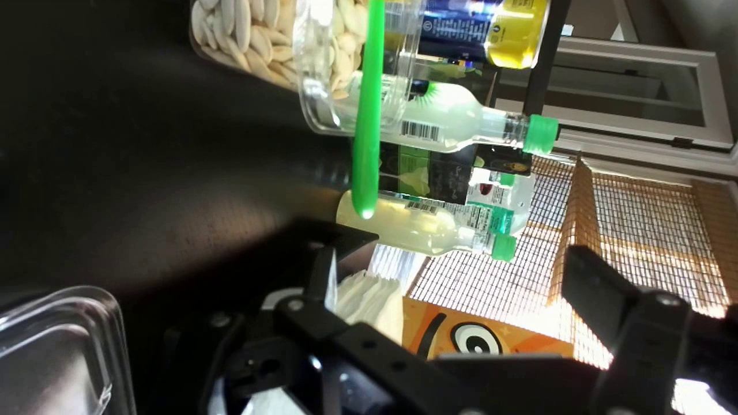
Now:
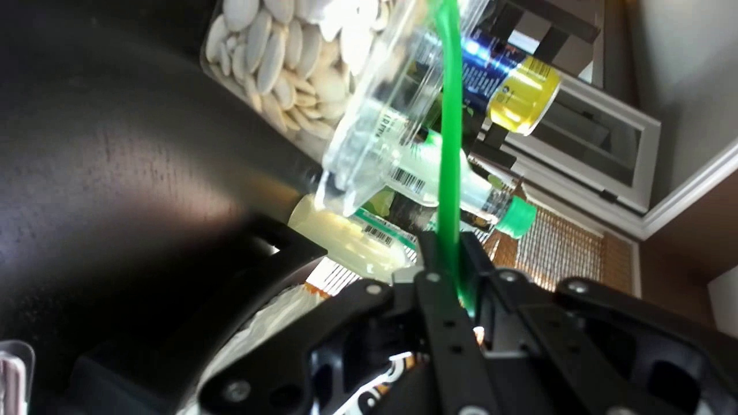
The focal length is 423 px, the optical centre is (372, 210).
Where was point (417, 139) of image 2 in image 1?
[420, 92]
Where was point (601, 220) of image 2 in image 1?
[682, 169]
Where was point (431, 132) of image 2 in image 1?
[432, 82]
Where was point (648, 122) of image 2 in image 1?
[700, 56]
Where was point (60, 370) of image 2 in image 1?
[153, 342]
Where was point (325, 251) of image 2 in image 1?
[376, 235]
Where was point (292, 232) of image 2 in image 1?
[340, 227]
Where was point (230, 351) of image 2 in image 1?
hidden
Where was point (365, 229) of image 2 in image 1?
[408, 205]
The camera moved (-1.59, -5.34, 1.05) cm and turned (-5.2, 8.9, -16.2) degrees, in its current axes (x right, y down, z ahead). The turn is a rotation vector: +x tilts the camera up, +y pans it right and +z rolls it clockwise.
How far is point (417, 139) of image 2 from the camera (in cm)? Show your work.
In image 1: (420, 92)
Lens distortion: small
Corrected for the turn = (420, 92) rotated by (5.2, -8.9, 16.2) degrees = (392, 61)
Parallax in y = 61 - 139 = -78 px
Pixels from centre = 61 - 210 = -149 px
Depth = (focal length * move down - pixels from centre * move ahead) / parallax = (423 * (-5.34) - (-149) * 1.05) / (-78) = (-2258.82 - (-156.45)) / (-78) = -2102.37 / (-78) = 27.0 cm
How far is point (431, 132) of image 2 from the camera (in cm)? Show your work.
In image 1: (432, 82)
Lens distortion: small
Corrected for the turn = (432, 82) rotated by (5.2, -8.9, 16.2) degrees = (407, 55)
Parallax in y = 55 - 132 = -77 px
Pixels from centre = 55 - 210 = -155 px
Depth = (focal length * move down - pixels from centre * move ahead) / parallax = (423 * (-5.34) - (-155) * 1.05) / (-77) = (-2258.82 - (-162.75)) / (-77) = -2096.07 / (-77) = 27.2 cm
